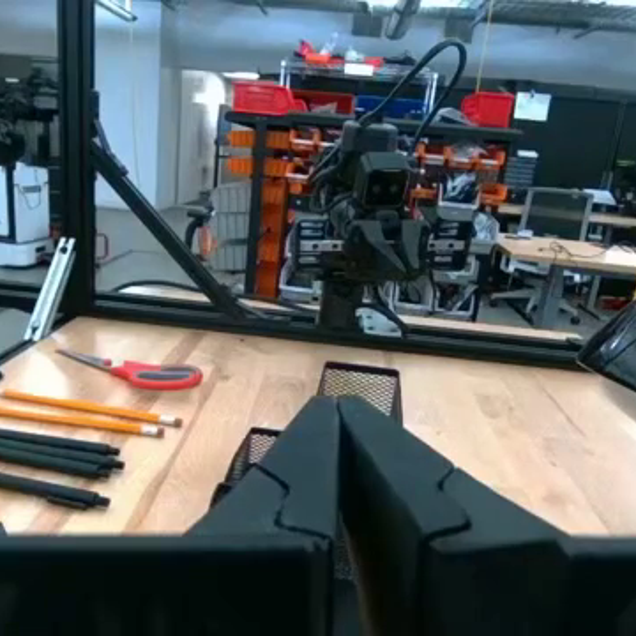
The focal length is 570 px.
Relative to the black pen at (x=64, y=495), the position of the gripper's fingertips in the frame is higher.
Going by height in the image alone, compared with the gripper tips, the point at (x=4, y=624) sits lower.
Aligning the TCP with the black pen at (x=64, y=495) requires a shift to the left.
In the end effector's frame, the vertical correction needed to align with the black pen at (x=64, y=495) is 7.6 inches down.
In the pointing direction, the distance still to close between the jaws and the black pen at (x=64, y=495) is 8.9 inches.
